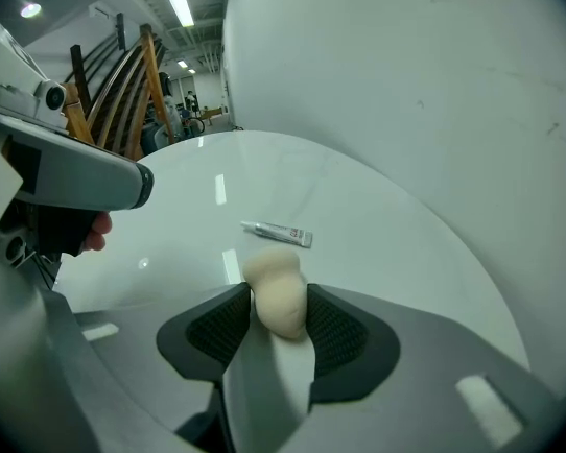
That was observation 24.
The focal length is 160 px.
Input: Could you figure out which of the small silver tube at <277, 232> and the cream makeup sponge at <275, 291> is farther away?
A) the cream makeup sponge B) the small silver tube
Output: B)
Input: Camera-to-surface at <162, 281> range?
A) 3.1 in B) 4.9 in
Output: B)
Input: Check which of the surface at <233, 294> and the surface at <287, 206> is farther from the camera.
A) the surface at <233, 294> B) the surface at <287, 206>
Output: B)
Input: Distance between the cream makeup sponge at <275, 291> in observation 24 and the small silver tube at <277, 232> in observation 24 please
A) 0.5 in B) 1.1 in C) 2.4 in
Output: C)
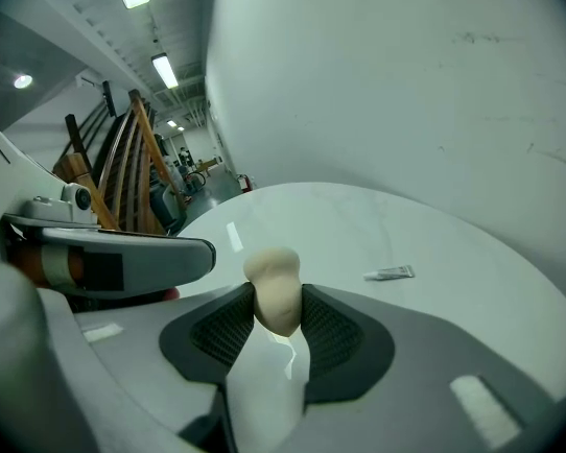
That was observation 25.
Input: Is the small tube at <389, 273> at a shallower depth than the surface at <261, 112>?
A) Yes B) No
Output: A)
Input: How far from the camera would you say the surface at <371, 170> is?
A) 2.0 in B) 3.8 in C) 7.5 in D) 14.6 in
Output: D)
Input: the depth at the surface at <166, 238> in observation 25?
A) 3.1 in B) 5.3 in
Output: A)
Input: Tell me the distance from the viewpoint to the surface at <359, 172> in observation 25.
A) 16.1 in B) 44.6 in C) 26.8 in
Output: A)
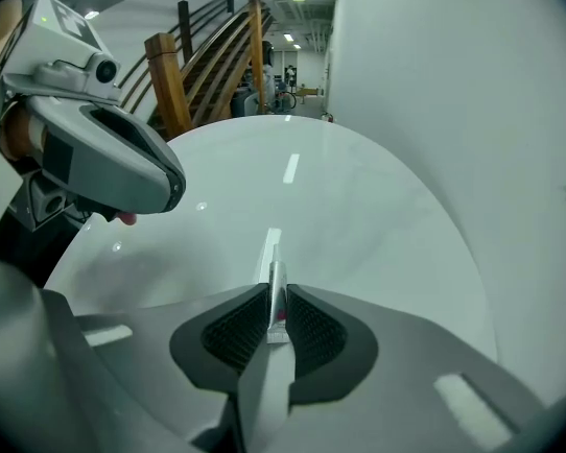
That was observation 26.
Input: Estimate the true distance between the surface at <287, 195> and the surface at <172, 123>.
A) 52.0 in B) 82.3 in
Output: A)
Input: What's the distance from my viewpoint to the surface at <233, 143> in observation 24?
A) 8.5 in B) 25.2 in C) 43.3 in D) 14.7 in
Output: D)
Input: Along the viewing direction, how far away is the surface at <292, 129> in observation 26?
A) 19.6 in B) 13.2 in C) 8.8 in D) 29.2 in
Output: B)
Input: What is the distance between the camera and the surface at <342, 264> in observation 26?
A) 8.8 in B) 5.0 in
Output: B)
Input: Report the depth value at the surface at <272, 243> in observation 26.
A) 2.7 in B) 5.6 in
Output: B)
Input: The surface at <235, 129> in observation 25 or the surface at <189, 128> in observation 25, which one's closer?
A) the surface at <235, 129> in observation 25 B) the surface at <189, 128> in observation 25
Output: A)
